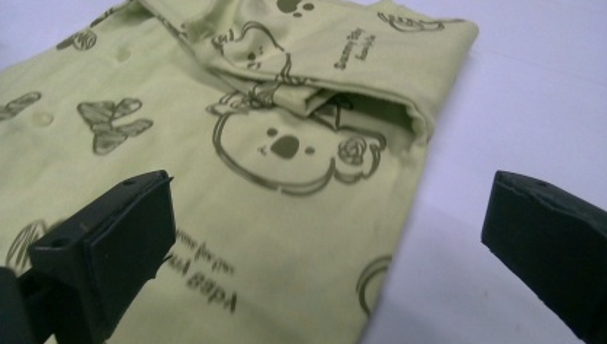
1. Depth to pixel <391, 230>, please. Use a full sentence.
Along the camera's viewing axis, pixel <391, 230> is 14.0 cm out.
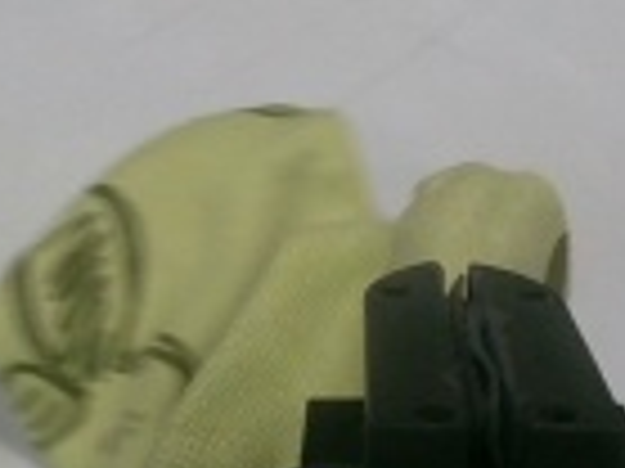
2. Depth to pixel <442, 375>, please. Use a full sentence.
Along the camera's viewing axis, pixel <442, 375> is 8.8 cm out.
